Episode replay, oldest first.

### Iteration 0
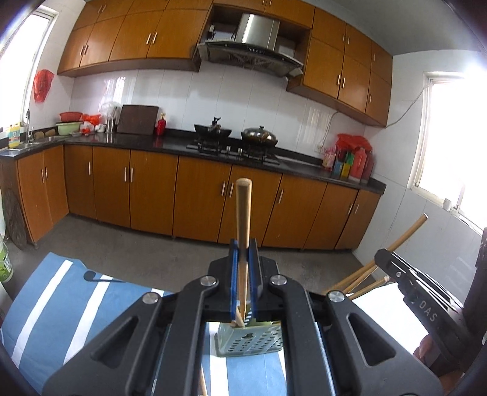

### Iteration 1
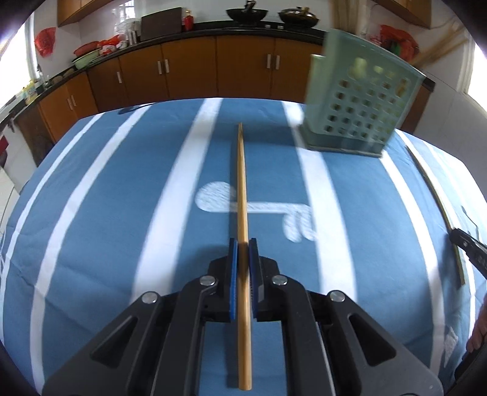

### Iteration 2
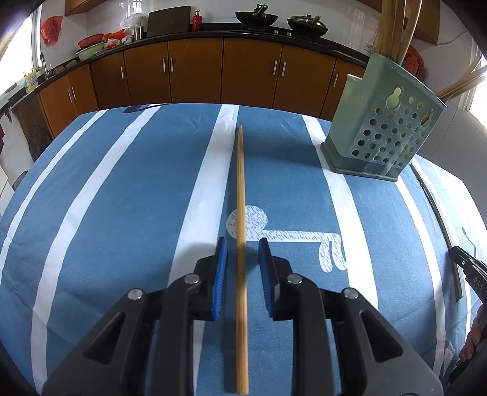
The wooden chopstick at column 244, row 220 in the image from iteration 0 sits ten centimetres from the camera.
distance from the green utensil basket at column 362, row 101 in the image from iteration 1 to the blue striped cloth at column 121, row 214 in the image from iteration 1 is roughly twenty-six centimetres
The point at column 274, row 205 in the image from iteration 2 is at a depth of sixteen centimetres.
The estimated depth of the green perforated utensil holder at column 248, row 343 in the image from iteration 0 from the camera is twenty-two centimetres.
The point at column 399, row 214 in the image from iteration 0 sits one hundred twenty-seven centimetres from the camera.
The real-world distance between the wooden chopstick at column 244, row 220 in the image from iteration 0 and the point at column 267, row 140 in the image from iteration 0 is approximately one hundred forty centimetres.
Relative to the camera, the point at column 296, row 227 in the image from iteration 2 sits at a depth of fourteen centimetres.
